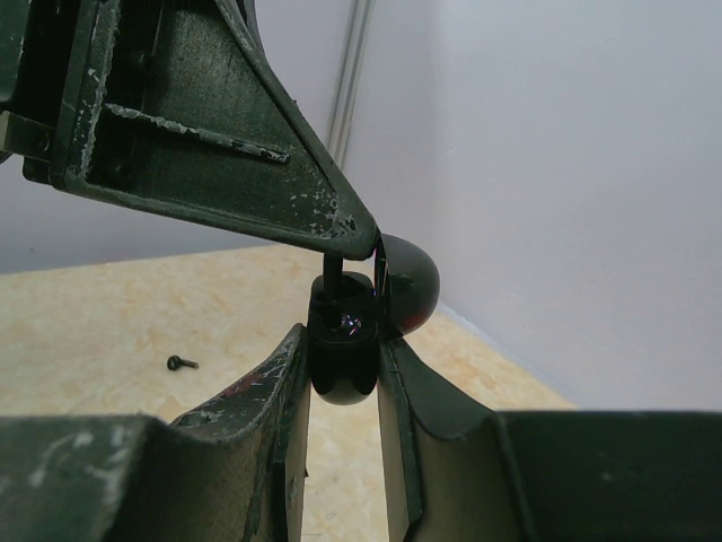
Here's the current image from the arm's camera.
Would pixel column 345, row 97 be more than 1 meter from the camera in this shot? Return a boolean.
False

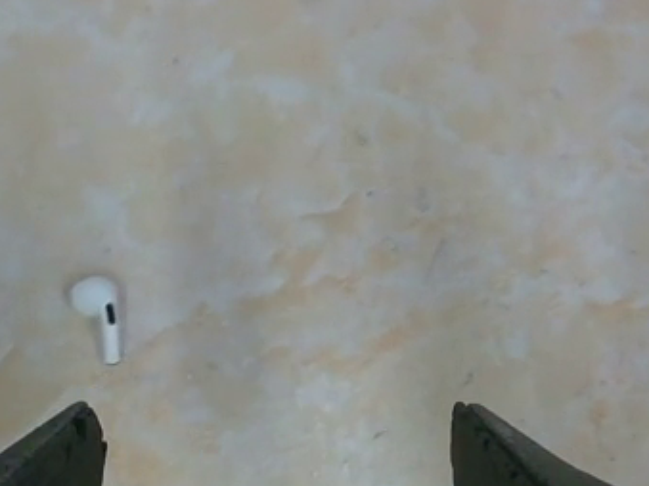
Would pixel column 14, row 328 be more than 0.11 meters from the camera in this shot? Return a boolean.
True

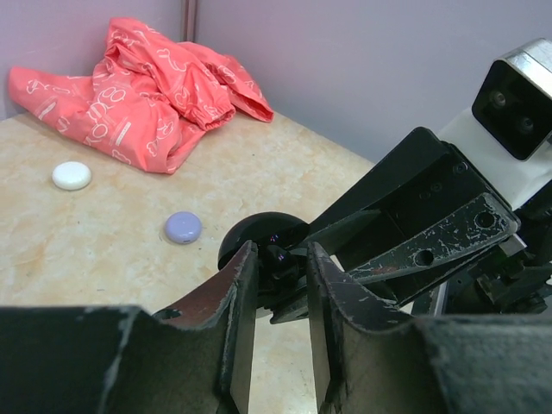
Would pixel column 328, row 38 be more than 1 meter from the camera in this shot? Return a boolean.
False

